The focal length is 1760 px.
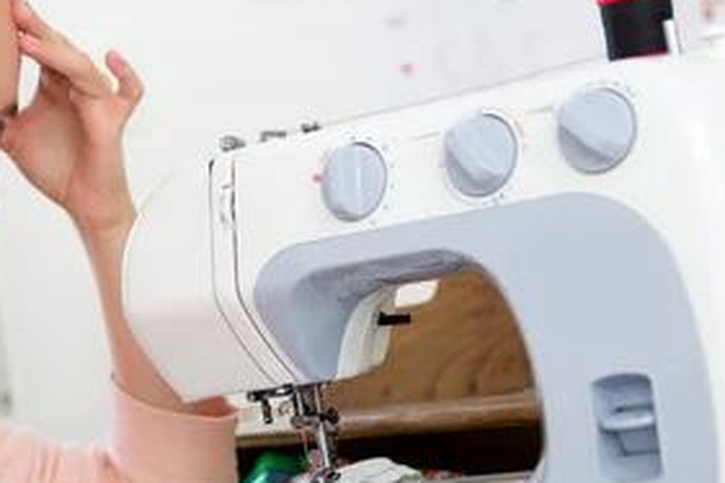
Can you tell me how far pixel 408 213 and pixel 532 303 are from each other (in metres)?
0.10

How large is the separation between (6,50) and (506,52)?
760 millimetres

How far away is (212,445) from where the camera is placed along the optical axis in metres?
1.56

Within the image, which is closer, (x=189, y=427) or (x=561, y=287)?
(x=561, y=287)

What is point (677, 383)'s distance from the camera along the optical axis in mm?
1073

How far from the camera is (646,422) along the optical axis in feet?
3.57

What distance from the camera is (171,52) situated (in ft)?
7.26

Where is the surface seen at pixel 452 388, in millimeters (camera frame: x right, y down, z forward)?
(89, 146, 1755)

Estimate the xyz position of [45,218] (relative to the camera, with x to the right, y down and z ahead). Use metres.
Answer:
(-0.42, -0.03, 2.29)

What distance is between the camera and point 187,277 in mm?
1255

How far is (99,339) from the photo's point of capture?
7.41 ft

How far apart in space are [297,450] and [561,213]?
26.1 inches

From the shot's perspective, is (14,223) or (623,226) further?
(14,223)

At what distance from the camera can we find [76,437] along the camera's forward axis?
7.41 ft

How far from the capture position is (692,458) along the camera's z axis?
107cm

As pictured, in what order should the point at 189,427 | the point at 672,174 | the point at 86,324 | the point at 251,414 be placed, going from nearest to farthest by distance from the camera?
the point at 672,174, the point at 189,427, the point at 251,414, the point at 86,324

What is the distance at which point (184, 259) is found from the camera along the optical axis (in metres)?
1.26

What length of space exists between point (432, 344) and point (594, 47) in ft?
1.29

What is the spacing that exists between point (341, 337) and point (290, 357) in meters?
0.05

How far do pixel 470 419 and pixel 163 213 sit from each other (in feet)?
1.14

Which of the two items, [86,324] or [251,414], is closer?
[251,414]

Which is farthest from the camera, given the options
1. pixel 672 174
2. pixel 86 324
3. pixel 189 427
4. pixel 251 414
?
pixel 86 324

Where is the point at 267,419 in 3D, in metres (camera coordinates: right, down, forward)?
(-0.07, 0.13, 1.28)
